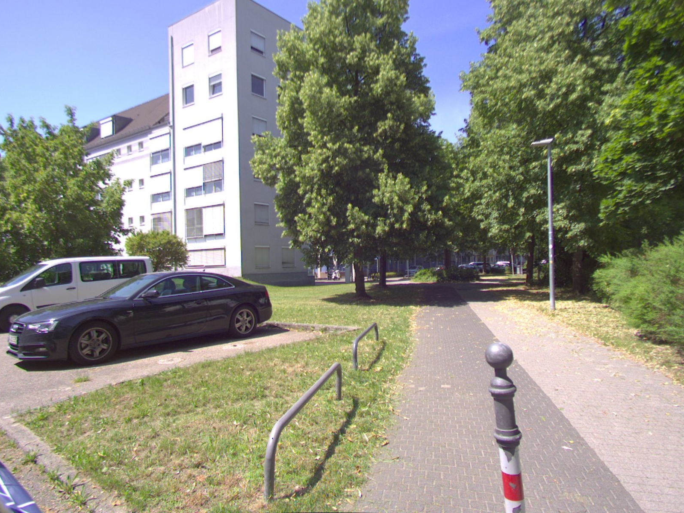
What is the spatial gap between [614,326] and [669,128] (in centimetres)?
369

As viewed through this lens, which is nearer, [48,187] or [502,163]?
[502,163]

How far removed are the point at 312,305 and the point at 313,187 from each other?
13.4 ft

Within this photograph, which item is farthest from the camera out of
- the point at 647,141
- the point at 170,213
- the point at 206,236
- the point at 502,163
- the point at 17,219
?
the point at 170,213

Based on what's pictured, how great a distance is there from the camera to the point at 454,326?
31.3 ft

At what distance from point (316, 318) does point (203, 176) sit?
2379cm

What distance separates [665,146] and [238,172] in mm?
24462

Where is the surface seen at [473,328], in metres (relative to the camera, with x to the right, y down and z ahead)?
(2.78, 1.49, 9.16)

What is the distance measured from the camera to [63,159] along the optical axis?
61.5 feet

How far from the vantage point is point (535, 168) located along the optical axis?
46.8 feet

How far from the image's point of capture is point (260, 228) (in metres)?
30.7

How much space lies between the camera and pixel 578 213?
1309 centimetres

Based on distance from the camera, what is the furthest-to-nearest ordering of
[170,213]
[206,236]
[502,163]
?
1. [170,213]
2. [206,236]
3. [502,163]

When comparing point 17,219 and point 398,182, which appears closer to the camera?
point 398,182

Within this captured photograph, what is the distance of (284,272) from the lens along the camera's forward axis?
107 ft

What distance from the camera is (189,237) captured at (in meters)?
32.2

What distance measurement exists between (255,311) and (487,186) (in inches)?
365

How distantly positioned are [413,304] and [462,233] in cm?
292

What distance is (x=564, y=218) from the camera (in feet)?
43.8

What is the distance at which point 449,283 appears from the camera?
96.0 feet

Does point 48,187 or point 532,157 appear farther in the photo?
point 48,187

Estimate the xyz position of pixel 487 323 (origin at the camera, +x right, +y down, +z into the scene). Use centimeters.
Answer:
(329, 147, 977)

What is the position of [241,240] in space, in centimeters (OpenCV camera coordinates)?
(-699, -110, 2938)
